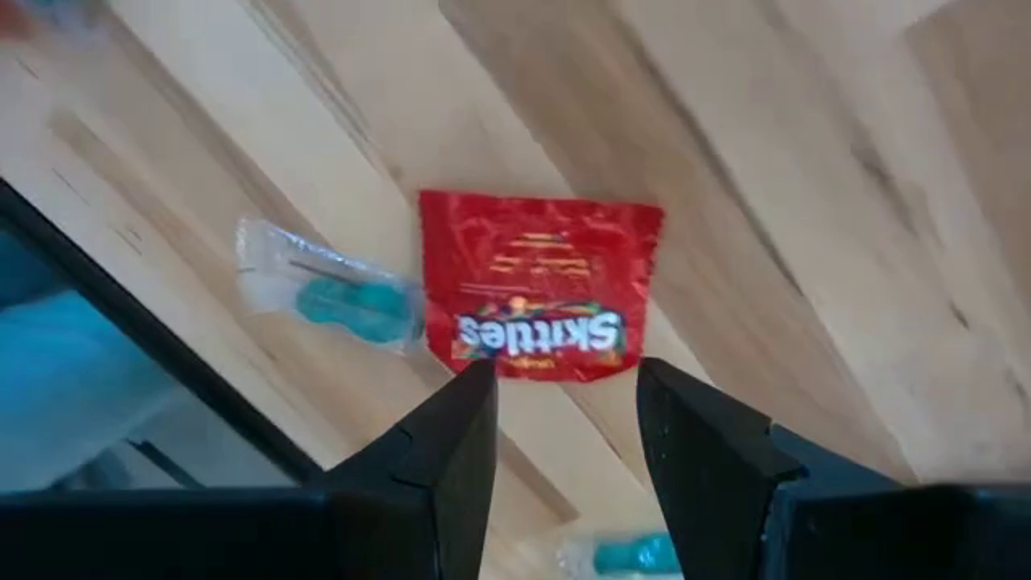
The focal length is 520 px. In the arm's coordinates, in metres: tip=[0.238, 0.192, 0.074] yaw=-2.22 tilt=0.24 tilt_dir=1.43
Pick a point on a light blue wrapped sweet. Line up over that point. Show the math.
Light blue wrapped sweet: at (331, 298)
Where the gripper would land: (605, 240)
Offset right in the image ~ -0.106 m
Offset up in the image ~ -0.030 m
Image right, in the arm's axes = (cos(yaw), sin(yaw)) = (cos(-2.22), sin(-2.22)) = (-0.605, -0.797)
Image up, in the arm's axes = (-sin(yaw), cos(yaw)) = (0.797, -0.605)
Move = offset right * image right + offset up * image up = -0.106 * (-0.605, -0.797) + (-0.030) * (0.797, -0.605) = (0.040, 0.103) m
Goal = tip + move = (0.238, 0.192) + (0.040, 0.103) = (0.278, 0.295) m
Distance to move = sqrt(0.040**2 + 0.103**2) = 0.110 m
Lined up to begin with (within 0.02 m)? 0.110 >= 0.02, so no
